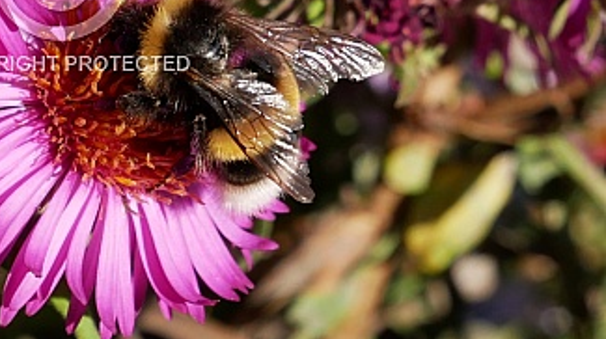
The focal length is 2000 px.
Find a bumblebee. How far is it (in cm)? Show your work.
Pixel: (234, 88)
Edge pixels: (114, 19), (301, 127)
Apparent size = √((301 - 114)² + (127 - 19)²) = 216 px
Real size ≈ 1.6 cm
Distance = focal length × real size / apparent size = 2000 × 1.6 / 216 = 14.8 cm
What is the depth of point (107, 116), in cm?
15.5
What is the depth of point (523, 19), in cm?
18.2
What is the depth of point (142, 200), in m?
0.154
